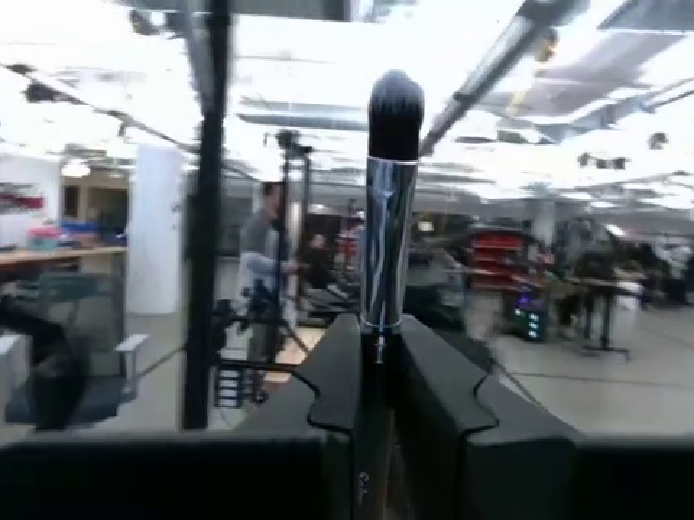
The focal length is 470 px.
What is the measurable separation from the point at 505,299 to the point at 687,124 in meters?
2.44

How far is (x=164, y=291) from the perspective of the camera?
18.480ft

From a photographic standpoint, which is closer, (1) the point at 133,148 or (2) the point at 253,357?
(2) the point at 253,357

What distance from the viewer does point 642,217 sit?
5.29 meters

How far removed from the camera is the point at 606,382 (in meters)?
4.58

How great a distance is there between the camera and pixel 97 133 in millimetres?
5162

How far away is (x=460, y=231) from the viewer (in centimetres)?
525.9

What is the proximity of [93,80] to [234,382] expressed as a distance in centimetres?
367.6

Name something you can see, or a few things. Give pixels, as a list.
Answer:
- brush (383, 217)

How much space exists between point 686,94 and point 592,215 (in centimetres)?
169.4

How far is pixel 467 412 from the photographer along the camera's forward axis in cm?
6.4

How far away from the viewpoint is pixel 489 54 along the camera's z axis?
7.478 ft

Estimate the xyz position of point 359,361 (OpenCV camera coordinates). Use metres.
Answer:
(0.002, 0.017, 0.081)

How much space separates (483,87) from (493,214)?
2797mm

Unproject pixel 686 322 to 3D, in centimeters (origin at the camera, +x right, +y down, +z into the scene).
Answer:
(378.7, 70.3, 531.1)

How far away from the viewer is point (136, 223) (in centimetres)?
539.4

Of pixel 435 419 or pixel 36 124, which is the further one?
pixel 36 124

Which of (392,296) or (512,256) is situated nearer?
(392,296)
